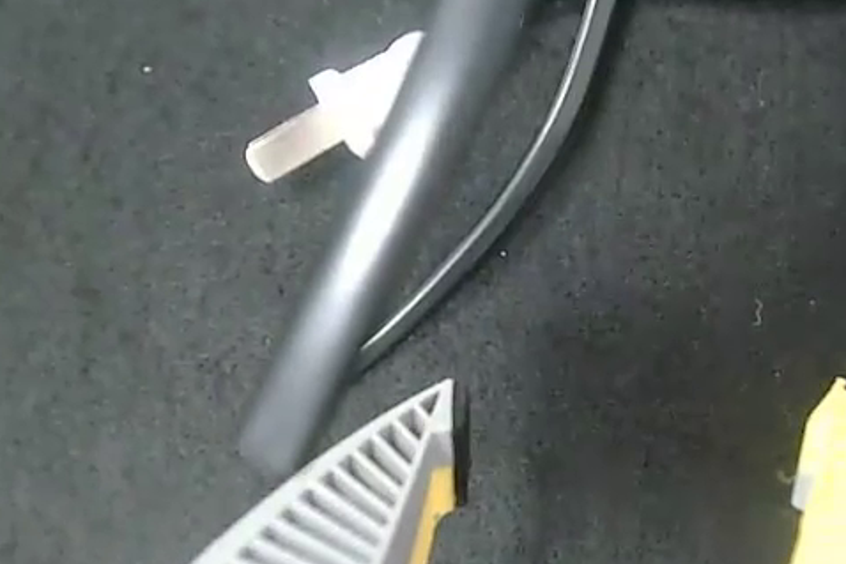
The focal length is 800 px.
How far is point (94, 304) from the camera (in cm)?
15.3
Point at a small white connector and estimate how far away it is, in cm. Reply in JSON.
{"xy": [358, 96], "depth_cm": 13.1}
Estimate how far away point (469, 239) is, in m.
0.146
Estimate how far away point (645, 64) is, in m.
0.144
